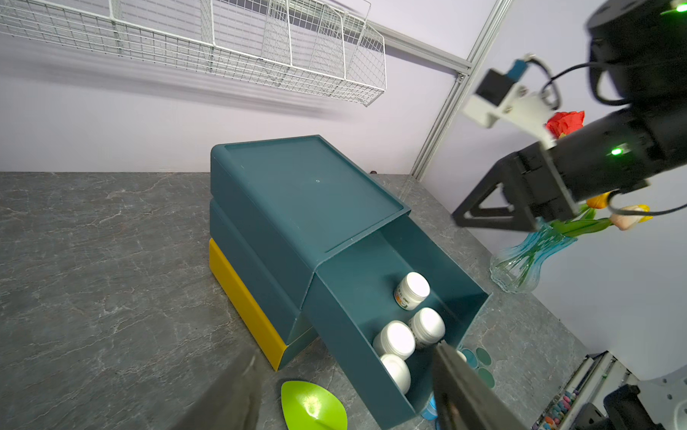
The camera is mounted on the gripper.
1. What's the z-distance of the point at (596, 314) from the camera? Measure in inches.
24.5 inches.
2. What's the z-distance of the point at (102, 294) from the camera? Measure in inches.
14.3 inches.
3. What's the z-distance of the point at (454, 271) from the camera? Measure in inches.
12.8 inches.
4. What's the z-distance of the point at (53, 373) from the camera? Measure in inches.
11.4 inches.
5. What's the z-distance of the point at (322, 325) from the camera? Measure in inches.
9.8 inches.
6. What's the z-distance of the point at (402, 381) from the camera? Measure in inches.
9.1 inches.
